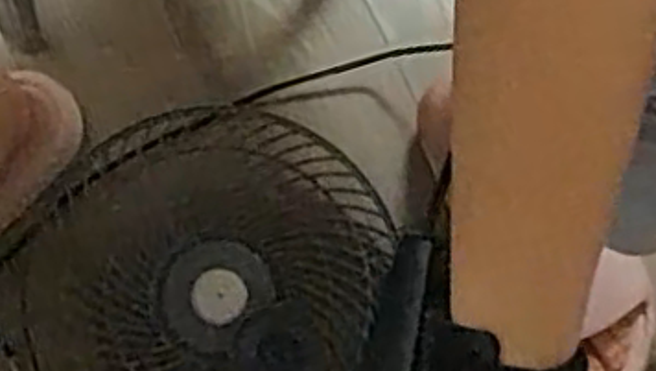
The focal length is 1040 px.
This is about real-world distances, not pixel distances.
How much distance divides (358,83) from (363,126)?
0.036 meters

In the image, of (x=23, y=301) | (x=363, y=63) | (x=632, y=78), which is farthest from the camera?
(x=363, y=63)

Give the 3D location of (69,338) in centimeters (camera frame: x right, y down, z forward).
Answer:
(-17.8, 10.5, 71.3)

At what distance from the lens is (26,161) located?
747 mm

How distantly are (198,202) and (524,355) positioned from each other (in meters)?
0.429

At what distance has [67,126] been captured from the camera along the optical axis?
2.578 ft

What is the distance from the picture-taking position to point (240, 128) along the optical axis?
0.757m

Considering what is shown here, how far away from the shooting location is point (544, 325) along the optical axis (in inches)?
13.52

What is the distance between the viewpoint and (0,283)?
2.321 ft

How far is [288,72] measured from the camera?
79.7 centimetres

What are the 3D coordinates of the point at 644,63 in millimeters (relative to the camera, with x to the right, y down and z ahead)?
(98, -38, 326)

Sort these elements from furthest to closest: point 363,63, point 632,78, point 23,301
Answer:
point 363,63, point 23,301, point 632,78

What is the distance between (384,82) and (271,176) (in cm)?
12.0

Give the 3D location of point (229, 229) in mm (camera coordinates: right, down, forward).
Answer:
(-71, 32, 746)

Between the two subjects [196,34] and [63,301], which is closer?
[63,301]

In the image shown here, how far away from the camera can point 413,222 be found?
75.6 cm

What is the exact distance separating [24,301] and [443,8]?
394 mm

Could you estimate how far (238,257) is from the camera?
74.3 centimetres

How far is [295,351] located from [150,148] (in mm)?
177

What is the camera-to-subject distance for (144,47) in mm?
824

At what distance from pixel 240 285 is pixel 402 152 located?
15.8 cm

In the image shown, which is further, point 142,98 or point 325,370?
point 142,98
